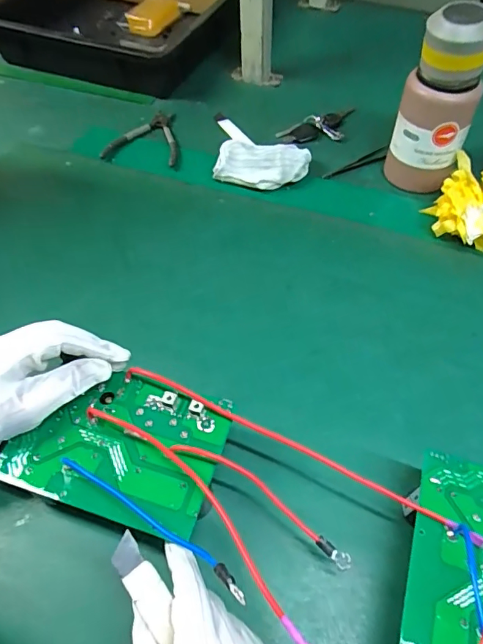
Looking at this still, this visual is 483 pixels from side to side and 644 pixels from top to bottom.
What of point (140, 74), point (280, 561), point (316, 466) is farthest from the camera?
point (140, 74)

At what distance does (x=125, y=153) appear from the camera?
0.65 metres

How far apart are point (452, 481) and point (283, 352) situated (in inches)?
7.53

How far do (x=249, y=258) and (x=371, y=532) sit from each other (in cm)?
31.0

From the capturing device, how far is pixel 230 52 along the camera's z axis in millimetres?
793

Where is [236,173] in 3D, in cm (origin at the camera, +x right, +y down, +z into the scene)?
(-0.6, -19.9, 60.1)

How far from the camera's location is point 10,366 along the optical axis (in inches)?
13.34

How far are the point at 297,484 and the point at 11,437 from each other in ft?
0.76

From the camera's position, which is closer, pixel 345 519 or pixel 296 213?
pixel 345 519

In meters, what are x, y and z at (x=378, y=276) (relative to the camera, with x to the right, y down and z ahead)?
(0.158, -0.052, 0.511)

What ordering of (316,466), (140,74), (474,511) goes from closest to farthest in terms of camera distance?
(474,511) → (316,466) → (140,74)

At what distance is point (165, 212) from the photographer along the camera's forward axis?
583mm

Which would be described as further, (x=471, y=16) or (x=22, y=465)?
(x=471, y=16)

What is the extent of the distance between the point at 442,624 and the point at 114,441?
0.26 m

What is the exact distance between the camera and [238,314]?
0.48 metres

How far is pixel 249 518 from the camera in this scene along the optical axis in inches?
14.42

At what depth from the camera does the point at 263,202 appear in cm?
58.6

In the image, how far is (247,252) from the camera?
0.53 meters

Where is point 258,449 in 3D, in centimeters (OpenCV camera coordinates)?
(1.6, 11.3, 39.9)

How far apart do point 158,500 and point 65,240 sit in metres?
0.38

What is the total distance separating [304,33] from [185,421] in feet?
3.03

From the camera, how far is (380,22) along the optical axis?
0.88 m

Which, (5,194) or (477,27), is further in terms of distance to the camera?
(5,194)
